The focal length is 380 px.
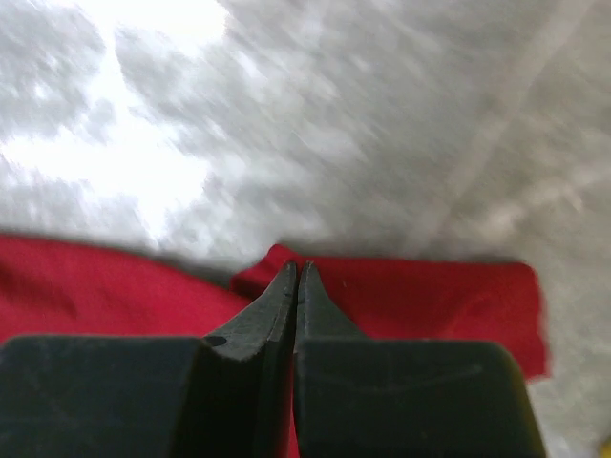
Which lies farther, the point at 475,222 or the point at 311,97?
the point at 475,222

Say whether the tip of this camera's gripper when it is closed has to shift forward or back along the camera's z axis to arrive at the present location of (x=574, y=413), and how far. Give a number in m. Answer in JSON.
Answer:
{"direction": "forward", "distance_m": 0.073}

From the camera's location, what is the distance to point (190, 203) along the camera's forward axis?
143 mm

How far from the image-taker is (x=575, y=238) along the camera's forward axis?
163 mm

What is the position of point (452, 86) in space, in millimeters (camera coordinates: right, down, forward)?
(48, -49, 129)

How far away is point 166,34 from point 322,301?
0.095 m

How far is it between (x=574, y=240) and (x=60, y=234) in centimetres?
21.4

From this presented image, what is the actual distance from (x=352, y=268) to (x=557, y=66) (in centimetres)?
10.4

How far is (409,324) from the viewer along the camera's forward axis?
0.538ft

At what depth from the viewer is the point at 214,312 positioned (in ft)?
0.514

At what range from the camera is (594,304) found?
0.182 metres

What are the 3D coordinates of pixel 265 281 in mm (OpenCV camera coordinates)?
(-19, 22, 155)

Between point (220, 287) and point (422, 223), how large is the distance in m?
0.088

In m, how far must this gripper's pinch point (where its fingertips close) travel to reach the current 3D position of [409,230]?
0.048

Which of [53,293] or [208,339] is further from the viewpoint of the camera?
[53,293]

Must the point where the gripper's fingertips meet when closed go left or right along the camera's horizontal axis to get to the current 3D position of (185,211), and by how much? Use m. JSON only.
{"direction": "left", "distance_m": 0.044}

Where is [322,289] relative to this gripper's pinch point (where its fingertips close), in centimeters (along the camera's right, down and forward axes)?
(0.8, 0.1, -3.5)

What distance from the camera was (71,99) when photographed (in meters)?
0.122

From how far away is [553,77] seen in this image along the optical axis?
0.130 m

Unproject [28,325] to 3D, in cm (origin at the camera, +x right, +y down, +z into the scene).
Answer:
(-12.0, 4.2, 15.6)

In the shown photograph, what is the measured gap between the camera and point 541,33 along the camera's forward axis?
0.123 meters

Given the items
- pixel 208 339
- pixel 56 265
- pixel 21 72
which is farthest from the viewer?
pixel 56 265

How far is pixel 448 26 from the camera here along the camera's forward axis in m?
0.120

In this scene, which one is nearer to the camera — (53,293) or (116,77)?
(116,77)

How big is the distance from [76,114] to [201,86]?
0.142 feet

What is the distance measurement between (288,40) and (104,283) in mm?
117

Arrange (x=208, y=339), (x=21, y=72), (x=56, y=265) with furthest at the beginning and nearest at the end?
(x=56, y=265), (x=21, y=72), (x=208, y=339)
